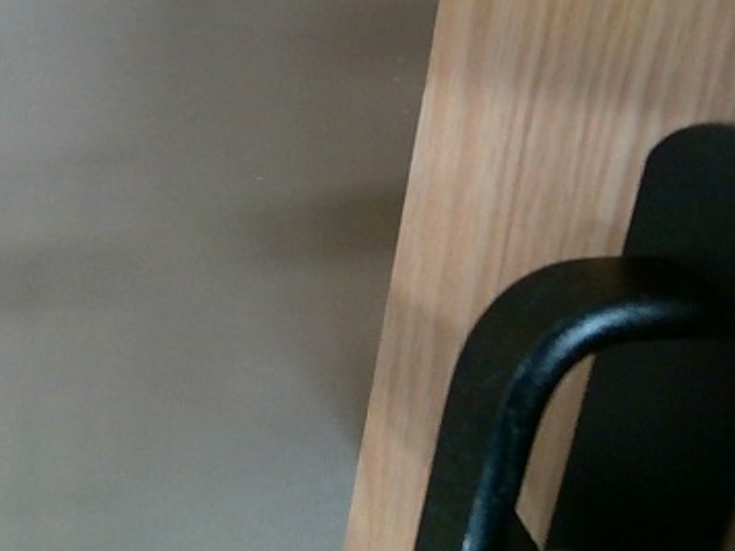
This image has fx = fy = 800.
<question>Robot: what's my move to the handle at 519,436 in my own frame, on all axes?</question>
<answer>right by 2.0 inches, up by 0.9 inches and back by 1.7 inches</answer>
